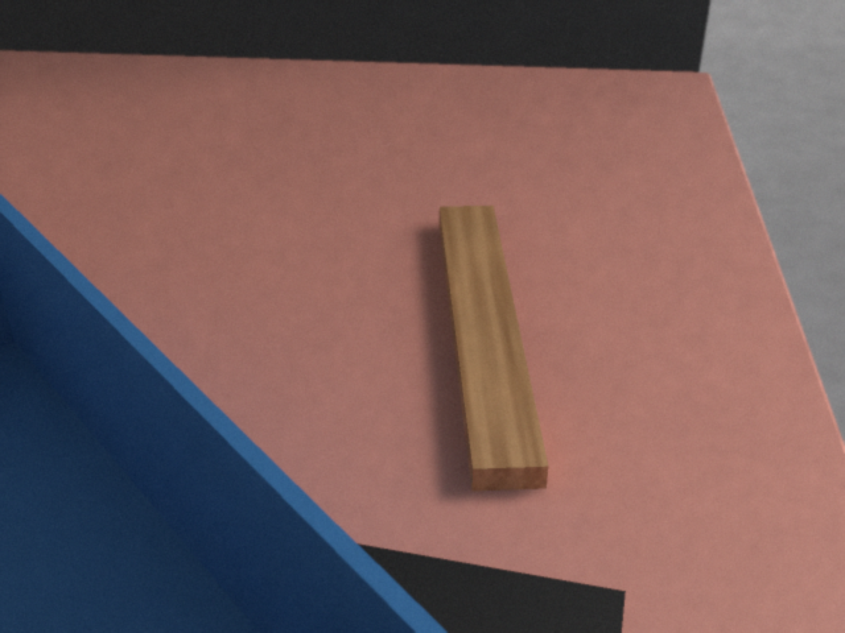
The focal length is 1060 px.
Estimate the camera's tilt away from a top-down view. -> about 54 degrees
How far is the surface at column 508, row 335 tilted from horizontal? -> about 0 degrees
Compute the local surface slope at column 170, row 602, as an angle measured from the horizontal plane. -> about 0 degrees
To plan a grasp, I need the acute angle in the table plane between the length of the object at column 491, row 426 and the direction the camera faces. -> about 3 degrees
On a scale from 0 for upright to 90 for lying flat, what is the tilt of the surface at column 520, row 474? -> about 2 degrees
